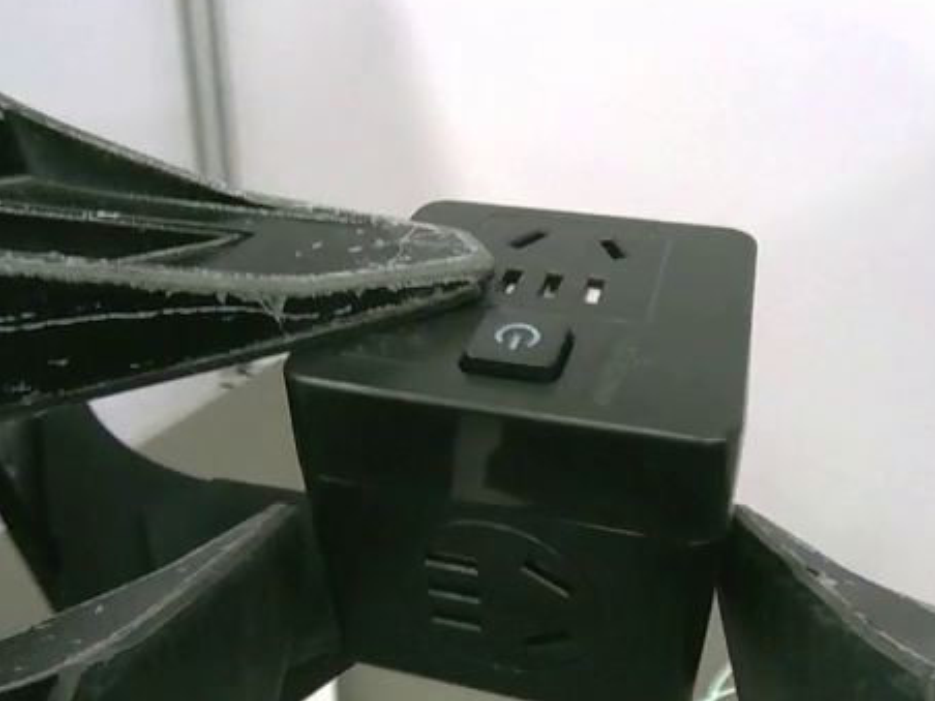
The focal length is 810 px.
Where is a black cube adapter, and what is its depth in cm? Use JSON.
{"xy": [520, 458], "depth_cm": 9.9}
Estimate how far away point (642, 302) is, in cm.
11.6
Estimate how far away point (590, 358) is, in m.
0.105
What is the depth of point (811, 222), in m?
0.591
